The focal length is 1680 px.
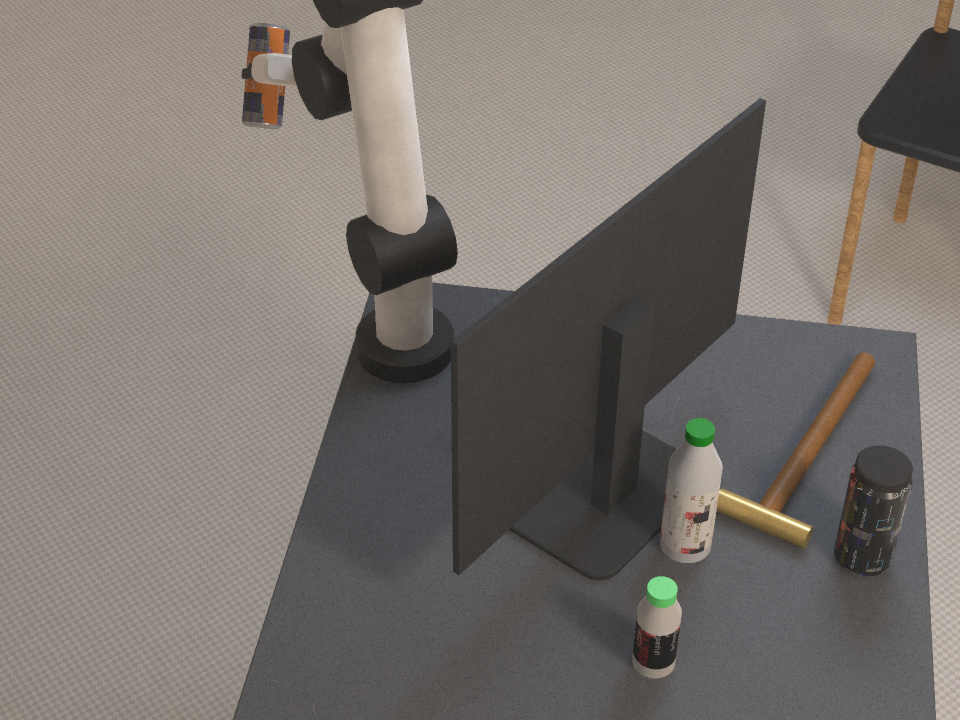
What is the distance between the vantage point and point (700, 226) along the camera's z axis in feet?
5.921

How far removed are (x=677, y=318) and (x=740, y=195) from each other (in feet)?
0.497

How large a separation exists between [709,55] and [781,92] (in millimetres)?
219

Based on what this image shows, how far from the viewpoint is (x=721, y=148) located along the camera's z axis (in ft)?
5.772

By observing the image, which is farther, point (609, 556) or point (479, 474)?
point (609, 556)

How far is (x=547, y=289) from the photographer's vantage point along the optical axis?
62.67 inches

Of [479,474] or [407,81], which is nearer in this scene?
[479,474]

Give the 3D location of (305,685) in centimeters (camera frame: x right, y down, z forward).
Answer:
(-17.9, 33.4, 172.6)

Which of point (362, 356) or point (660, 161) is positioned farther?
point (660, 161)

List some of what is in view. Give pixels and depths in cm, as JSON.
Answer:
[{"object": "hammer", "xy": [797, 465], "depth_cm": 192.7}, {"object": "jar", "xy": [873, 510], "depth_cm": 176.1}]

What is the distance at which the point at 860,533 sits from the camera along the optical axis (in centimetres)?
179.1

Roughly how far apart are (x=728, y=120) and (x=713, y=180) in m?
2.100

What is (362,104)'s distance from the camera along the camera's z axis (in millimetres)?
1860

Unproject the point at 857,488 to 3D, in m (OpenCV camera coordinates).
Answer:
(0.395, 0.134, 1.760)

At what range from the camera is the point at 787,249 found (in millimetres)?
3478

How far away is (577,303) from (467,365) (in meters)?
0.172

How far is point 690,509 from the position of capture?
5.880 ft

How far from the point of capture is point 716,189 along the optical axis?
1.795 metres
